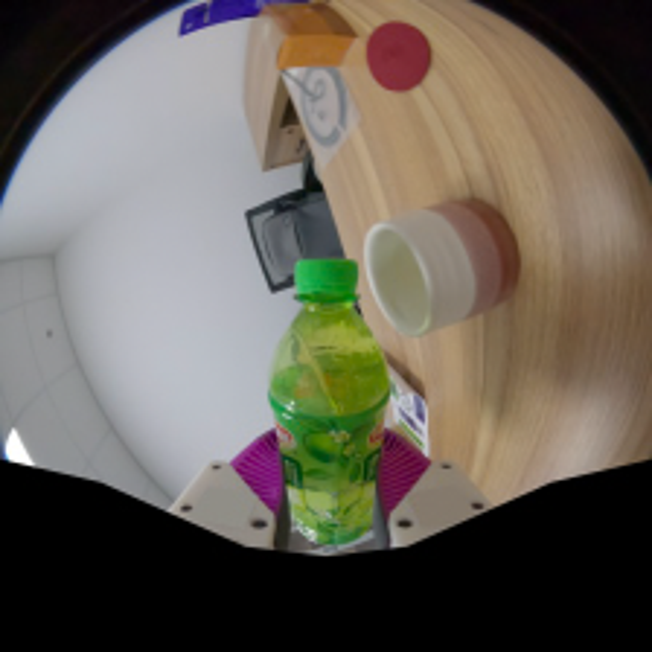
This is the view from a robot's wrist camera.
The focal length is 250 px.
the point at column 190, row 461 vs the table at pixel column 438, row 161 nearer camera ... The table at pixel column 438, row 161
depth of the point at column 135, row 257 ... 1.21 meters
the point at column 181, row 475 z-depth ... 1.70 meters
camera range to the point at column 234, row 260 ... 1.40 meters
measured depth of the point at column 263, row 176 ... 1.29 meters
